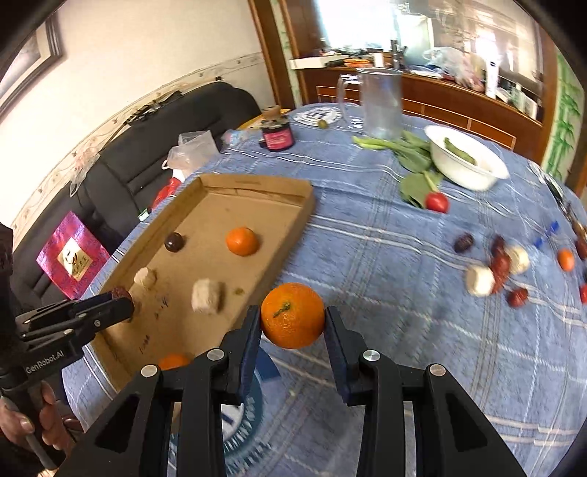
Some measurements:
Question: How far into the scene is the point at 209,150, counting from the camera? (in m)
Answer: 0.745 m

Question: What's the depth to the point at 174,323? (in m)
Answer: 0.213 m

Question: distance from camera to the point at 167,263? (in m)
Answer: 0.273 m

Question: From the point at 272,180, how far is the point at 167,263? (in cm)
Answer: 17.9 cm

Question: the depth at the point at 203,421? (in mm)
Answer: 45 mm

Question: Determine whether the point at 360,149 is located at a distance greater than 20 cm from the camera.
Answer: yes

